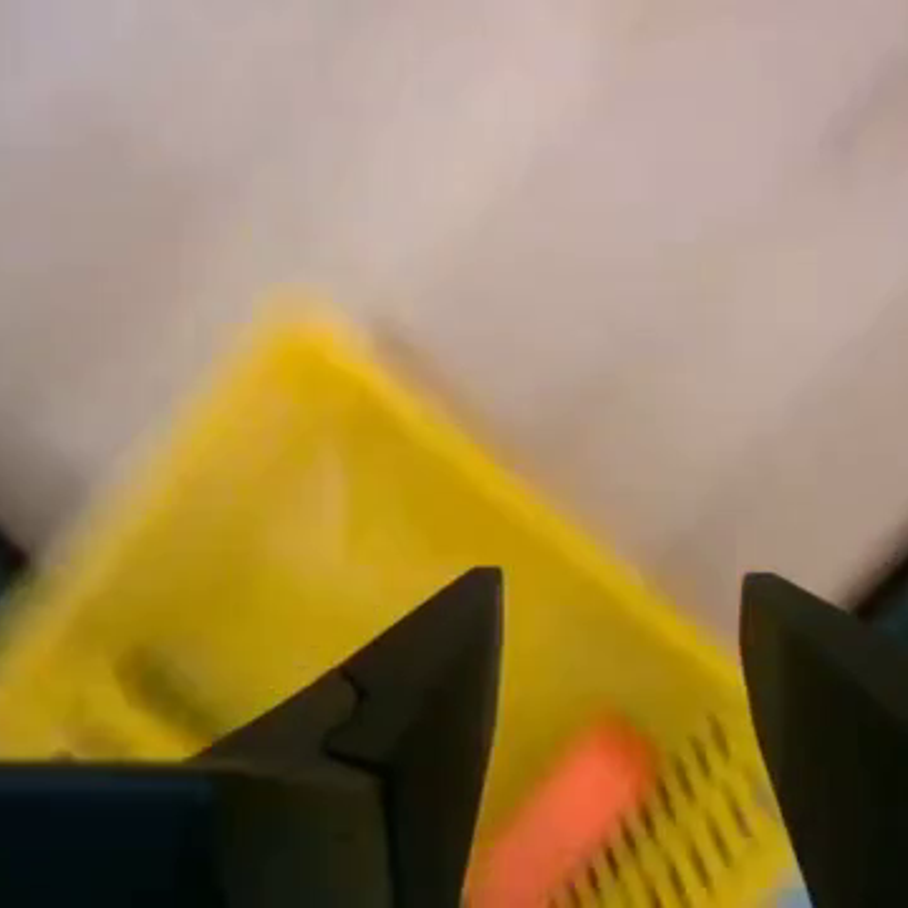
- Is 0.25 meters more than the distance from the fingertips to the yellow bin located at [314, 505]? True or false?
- True.
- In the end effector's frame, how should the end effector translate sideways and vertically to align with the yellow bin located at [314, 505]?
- Left by 0.071 meters and down by 0.029 meters.
